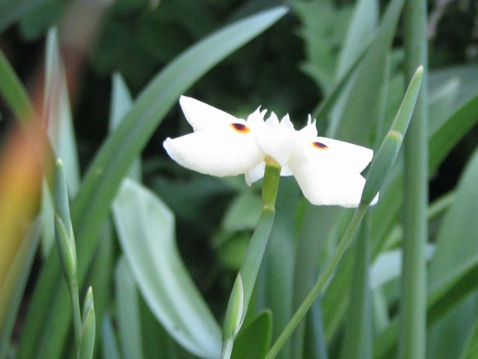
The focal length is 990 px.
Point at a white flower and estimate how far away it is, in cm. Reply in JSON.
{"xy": [275, 143], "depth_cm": 25.7}
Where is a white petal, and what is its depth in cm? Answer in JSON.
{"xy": [217, 150], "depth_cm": 26.1}
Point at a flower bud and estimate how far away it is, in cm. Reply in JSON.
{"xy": [87, 336], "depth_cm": 26.4}
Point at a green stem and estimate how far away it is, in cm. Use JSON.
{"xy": [300, 311], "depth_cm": 25.6}
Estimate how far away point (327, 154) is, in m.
0.271
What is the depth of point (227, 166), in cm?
26.1
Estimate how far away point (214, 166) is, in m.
0.260
